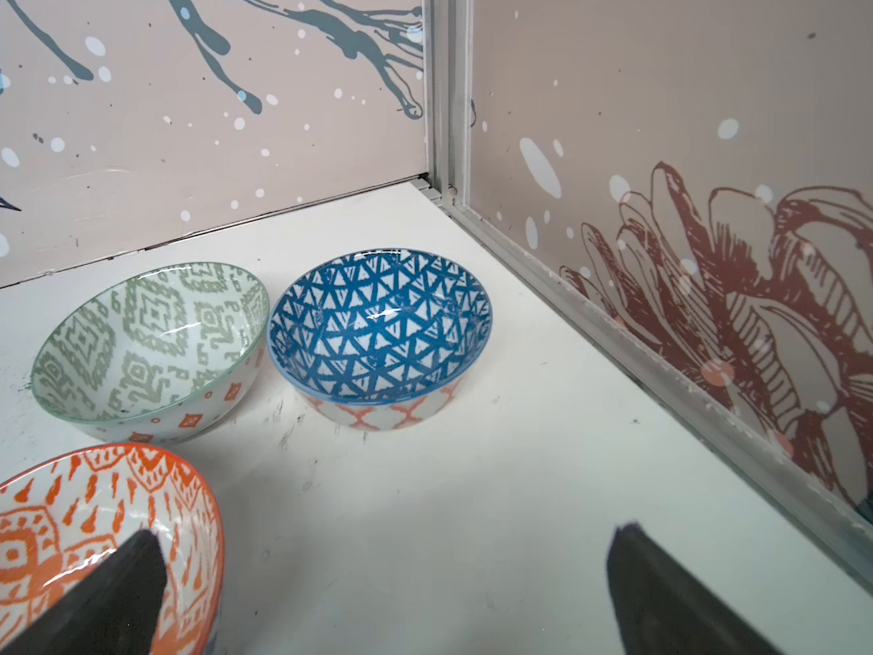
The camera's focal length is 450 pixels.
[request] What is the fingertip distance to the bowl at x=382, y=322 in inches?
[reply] 7.7
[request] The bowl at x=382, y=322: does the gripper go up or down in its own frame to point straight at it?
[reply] down
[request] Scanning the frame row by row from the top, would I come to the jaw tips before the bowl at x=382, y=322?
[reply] no
